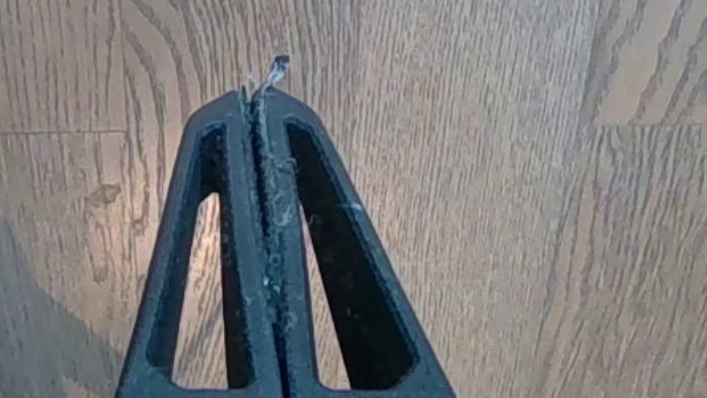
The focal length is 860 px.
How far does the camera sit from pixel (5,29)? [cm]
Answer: It's roughly 42.0 cm from the lens.
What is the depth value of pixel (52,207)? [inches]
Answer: I'd estimate 18.5 in.
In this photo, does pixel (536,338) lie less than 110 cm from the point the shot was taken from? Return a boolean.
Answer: true
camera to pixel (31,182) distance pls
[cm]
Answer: I'd estimate 46.2 cm.
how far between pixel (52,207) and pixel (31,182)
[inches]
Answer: The distance is about 0.8 in.
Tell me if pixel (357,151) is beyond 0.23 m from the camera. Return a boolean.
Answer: true
